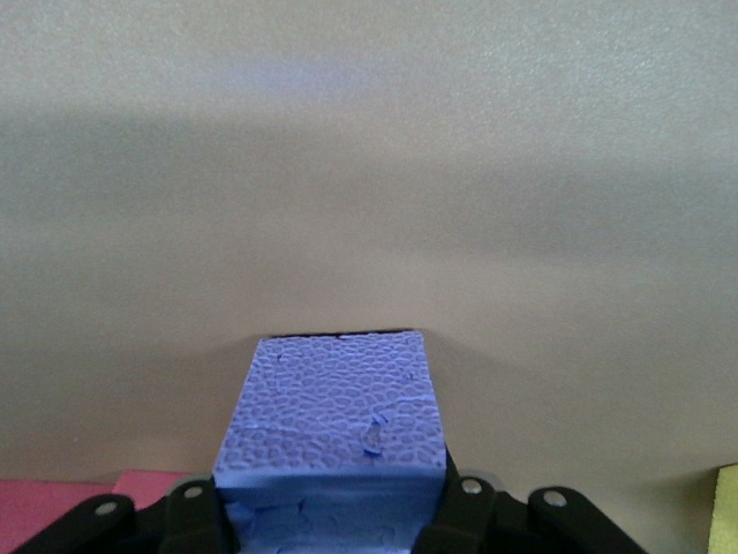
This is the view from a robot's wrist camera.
What depth would a depth sensor at the camera report for the spot at (509,142)?
Answer: The spot at (509,142) sits about 5.7 in away.
Now find how far the spot at (373,28) is from the spot at (503,302).
Answer: ~4.0 in
Which one is less deep in the scene, the spot at (76,202) or the spot at (118,454)?
Answer: The spot at (76,202), I think.
Compute the depth of the spot at (303,204) in camera coordinates.
Answer: 5.9 in, roughly.
Camera-to-spot at (218,69) range?
Answer: It's about 5.4 in away.
More than 2 in between the camera and the spot at (373,28)? Yes or no?
Answer: yes
